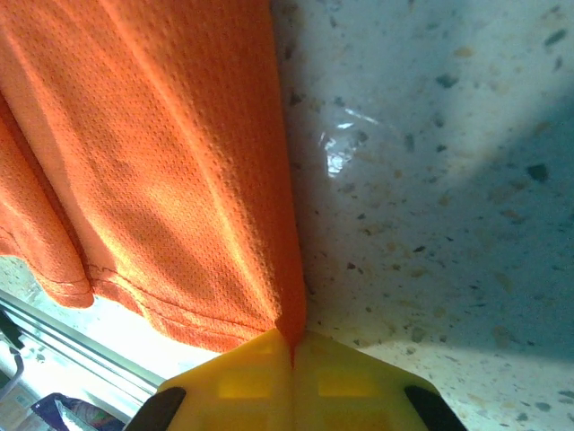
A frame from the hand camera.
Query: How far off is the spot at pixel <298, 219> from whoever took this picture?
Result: About 74 millimeters from the camera.
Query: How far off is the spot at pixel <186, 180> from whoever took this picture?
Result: About 76 millimeters from the camera.
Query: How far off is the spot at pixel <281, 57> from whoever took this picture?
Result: About 56 millimeters from the camera.
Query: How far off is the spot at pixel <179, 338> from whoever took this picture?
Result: About 113 millimeters from the camera.
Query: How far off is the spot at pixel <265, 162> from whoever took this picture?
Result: About 62 millimeters from the camera.
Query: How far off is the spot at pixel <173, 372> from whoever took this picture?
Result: About 180 millimeters from the camera.
